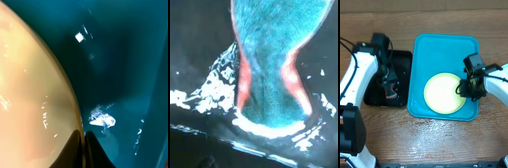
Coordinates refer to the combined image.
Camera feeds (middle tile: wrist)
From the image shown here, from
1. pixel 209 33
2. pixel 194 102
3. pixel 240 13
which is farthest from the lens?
pixel 194 102

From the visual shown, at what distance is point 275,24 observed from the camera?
0.481 ft

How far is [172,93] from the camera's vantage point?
0.200 meters

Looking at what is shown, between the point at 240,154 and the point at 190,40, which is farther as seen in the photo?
the point at 240,154

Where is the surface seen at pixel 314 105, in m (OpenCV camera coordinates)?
(0.044, 0.015, 0.195)

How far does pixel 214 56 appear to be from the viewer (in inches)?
7.26

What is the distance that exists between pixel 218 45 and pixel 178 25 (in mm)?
27

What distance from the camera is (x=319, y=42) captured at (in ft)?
0.568

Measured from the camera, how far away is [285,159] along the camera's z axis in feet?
0.720

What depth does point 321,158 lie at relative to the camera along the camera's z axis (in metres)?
0.216

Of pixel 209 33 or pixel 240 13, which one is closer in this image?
pixel 240 13

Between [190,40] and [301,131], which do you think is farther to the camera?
[301,131]

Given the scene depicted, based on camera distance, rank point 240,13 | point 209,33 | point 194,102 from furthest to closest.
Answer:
1. point 194,102
2. point 209,33
3. point 240,13

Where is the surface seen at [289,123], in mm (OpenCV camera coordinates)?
(25, 27, 188)

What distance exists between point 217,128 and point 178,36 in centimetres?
7.4

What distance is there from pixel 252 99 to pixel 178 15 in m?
0.070

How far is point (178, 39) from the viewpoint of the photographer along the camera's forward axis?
18.1 cm

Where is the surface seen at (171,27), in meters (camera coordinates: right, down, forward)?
(-0.052, -0.036, 0.178)

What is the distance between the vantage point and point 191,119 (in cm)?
20.9

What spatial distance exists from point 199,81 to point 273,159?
8.5 centimetres

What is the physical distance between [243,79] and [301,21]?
54 millimetres

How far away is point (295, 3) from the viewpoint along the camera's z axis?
14.0 cm

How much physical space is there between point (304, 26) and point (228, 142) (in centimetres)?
11.3
